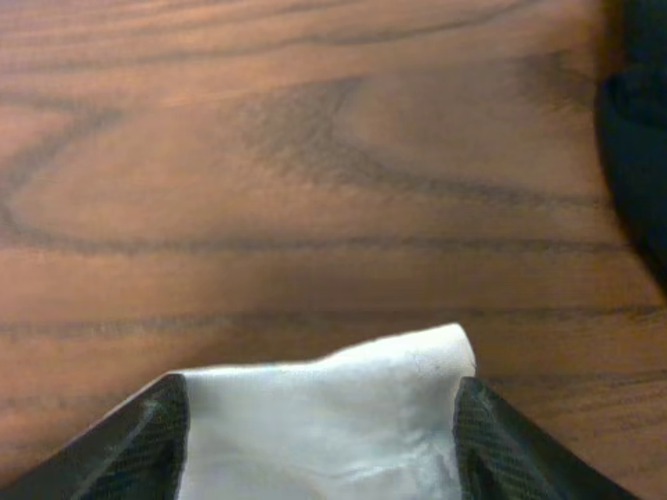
Camera distance of the spot at pixel column 274, row 59?
The depth is 146 millimetres.
For this image, determine the depth of the spot at pixel column 446, row 322.
Approximately 114 millimetres.
Give me the range from the camera to the spot at pixel column 147, row 161.
The depth is 134 millimetres.
What's the camera's distance to the spot at pixel column 249, row 390?
About 105 millimetres from the camera.
Say whether the spot at pixel column 368, row 289 is located less than 72 millimetres from the camera that shot this. Reply YES or NO.
NO
I want to know how far the spot at pixel column 509, row 236 is from the camera.
Roughly 121 millimetres.
